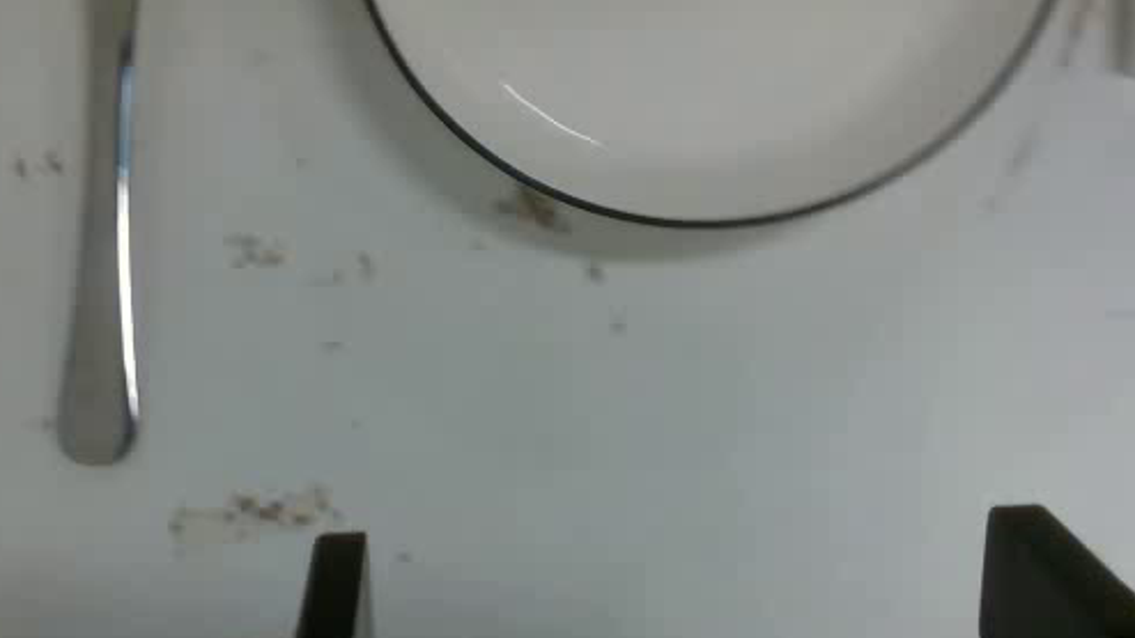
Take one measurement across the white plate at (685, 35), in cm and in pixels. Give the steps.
True span ~ 16.5 cm
Edge pixels: (384, 35), (1032, 35)
Span in pixels = 1032 - 384 = 648 px
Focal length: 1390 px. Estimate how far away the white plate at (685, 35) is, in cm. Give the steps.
Depth = focal length * true span / span in pixels = 1390 * 16.5 / 648 = 35.4 cm
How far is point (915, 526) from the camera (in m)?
0.357
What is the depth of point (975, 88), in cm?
35.7
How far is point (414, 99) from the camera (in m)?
0.382
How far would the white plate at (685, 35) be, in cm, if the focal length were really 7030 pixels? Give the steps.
Depth = focal length * true span / span in pixels = 7030 * 16.5 / 648 = 179.0 cm
